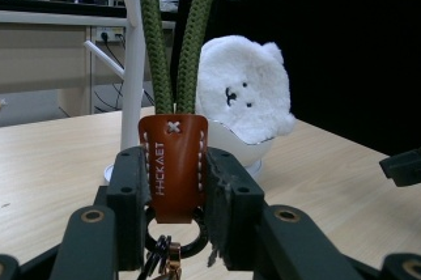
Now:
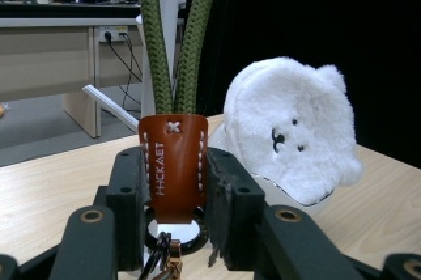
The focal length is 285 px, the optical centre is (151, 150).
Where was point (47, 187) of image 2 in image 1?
[48, 140]
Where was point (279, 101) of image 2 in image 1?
[232, 67]
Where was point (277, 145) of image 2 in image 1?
[230, 101]
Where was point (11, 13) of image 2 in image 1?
[14, 8]
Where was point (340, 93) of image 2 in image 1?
[279, 64]
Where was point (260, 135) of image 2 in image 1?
[216, 91]
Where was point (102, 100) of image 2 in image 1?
[96, 51]
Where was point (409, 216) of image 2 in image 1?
[343, 173]
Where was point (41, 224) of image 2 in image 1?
[43, 162]
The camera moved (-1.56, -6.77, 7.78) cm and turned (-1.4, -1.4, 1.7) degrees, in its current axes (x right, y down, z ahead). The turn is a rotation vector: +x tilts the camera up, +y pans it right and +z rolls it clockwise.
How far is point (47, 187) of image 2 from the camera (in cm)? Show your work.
Match in image 1: (48, 140)
Lens distortion: small
Without the rotation = (48, 140) rotated by (1.4, 1.4, -1.7) degrees = (55, 136)
Disparity in y = 136 - 187 = -51 px
Pixels from centre = 136 - 150 = -14 px
Depth = (focal length * move down - pixels from centre * move ahead) / disparity = (285 * (-6.77) - (-14) * 7.78) / (-51) = (-1929.45 - (-108.92)) / (-51) = -1820.53 / (-51) = 35.7 cm
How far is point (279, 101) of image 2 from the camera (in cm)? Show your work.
Match in image 1: (232, 67)
Lens distortion: small
Without the rotation = (232, 67) rotated by (1.4, 1.4, -1.7) degrees = (238, 56)
Disparity in y = 56 - 101 = -45 px
Pixels from centre = 56 - 150 = -94 px
Depth = (focal length * move down - pixels from centre * move ahead) / disparity = (285 * (-6.77) - (-94) * 7.78) / (-45) = (-1929.45 - (-731.32)) / (-45) = -1198.13 / (-45) = 26.6 cm
